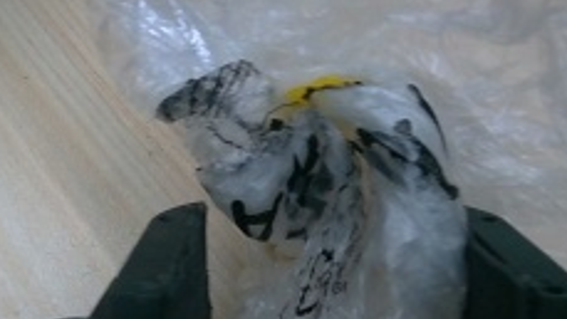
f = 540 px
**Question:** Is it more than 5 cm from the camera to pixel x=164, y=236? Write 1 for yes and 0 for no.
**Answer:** 1

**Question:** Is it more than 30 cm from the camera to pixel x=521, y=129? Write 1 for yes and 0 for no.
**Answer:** 0

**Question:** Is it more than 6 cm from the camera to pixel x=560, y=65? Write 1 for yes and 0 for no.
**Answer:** 1

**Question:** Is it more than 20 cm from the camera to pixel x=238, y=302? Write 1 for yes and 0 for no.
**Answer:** 0

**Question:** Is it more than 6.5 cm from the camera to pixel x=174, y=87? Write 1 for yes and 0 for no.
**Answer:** 1

